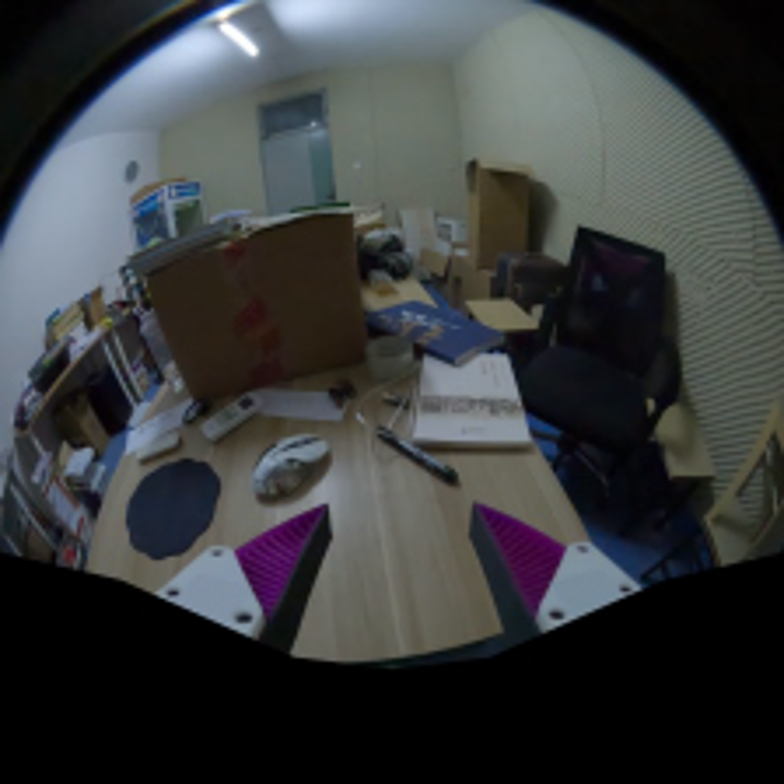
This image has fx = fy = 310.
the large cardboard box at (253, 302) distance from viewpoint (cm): 50.2
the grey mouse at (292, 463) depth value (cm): 39.4
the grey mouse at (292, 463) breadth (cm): 6.4
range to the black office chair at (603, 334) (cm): 105.0
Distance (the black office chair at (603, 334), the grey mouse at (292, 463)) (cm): 126.5
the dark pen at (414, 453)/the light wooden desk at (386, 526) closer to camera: light wooden desk
